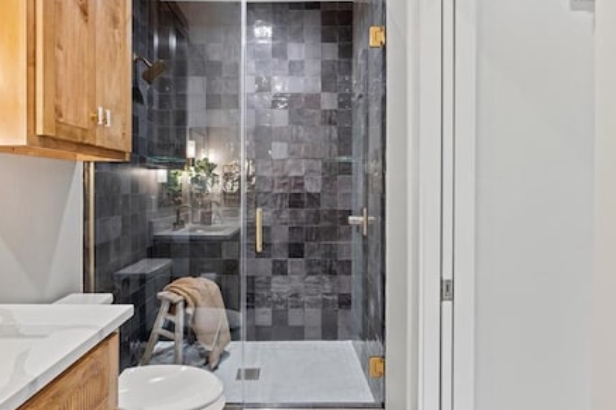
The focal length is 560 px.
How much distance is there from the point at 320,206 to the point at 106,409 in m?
2.21

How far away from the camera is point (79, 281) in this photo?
2.41m

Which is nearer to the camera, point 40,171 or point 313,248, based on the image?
point 40,171

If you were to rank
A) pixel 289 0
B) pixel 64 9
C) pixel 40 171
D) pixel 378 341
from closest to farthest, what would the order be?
pixel 64 9 → pixel 40 171 → pixel 378 341 → pixel 289 0

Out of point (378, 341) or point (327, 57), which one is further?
point (327, 57)

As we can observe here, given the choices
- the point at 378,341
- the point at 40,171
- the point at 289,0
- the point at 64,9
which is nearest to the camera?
the point at 64,9

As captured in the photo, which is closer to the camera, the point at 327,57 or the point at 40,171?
the point at 40,171

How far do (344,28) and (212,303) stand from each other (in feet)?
6.17

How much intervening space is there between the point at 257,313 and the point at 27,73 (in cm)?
232

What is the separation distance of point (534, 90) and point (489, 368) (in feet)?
2.96

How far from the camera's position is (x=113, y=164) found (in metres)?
2.72

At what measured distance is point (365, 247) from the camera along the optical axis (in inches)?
127

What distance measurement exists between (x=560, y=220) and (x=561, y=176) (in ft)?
0.46

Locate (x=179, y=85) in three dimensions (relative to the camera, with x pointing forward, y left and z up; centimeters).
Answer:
(318, 74, 69)

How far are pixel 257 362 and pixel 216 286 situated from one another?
49cm

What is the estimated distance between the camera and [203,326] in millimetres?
3142

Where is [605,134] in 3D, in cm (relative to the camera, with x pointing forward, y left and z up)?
(72, -38, 9)

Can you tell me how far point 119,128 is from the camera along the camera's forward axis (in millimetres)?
2173

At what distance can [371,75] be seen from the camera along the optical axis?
9.82 ft

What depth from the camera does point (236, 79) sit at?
327 cm

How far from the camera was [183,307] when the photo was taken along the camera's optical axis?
3.11m

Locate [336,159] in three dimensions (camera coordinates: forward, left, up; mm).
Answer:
(3516, -176, 285)

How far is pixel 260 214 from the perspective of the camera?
347 cm
